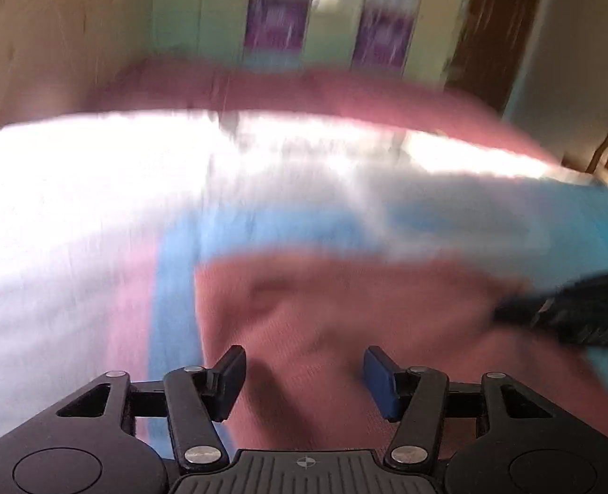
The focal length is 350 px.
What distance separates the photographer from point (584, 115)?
229.2 cm

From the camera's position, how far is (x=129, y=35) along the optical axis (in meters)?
1.391

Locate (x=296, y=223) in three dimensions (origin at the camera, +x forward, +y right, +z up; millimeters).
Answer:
(314, -7, 21)

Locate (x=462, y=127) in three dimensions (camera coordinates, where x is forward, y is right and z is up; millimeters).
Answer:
(1338, 673, 522)

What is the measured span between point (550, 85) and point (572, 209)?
11.048ft

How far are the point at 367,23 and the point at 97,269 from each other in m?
2.599

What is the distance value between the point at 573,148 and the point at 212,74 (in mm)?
3085

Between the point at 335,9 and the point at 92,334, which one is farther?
the point at 335,9

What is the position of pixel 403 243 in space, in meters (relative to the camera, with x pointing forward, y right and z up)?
(0.316, 0.091, 0.004)

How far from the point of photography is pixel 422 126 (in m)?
1.211

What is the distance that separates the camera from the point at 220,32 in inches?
80.16

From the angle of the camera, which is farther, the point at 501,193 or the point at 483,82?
the point at 483,82

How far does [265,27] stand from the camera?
2078 millimetres

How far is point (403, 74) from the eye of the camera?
246.7 centimetres

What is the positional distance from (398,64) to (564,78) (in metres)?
1.783

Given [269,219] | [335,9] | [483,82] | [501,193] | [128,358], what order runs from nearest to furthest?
[128,358]
[269,219]
[501,193]
[335,9]
[483,82]

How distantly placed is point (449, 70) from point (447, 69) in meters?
0.236

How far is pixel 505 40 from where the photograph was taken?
2.617 meters

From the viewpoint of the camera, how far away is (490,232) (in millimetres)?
353

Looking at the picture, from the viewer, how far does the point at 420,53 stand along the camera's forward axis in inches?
93.14

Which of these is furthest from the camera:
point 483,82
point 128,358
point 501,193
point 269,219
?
point 483,82

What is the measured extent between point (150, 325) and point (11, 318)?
0.118 m

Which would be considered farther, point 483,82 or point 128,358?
point 483,82
